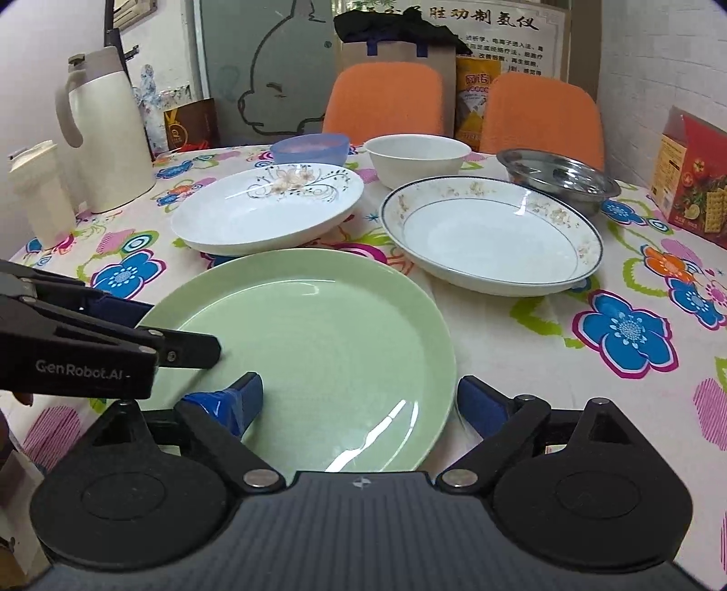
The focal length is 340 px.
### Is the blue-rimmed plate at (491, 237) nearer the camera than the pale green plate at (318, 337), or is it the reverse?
That's the pale green plate.

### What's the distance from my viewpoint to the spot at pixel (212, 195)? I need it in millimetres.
It's 321 mm away.

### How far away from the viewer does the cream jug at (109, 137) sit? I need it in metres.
Depth: 0.343 m.

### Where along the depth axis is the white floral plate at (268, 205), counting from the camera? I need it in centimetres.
I'd say 33.5 cm.

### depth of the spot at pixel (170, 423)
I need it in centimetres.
7.7 cm.

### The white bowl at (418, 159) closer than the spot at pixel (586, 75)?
Yes.

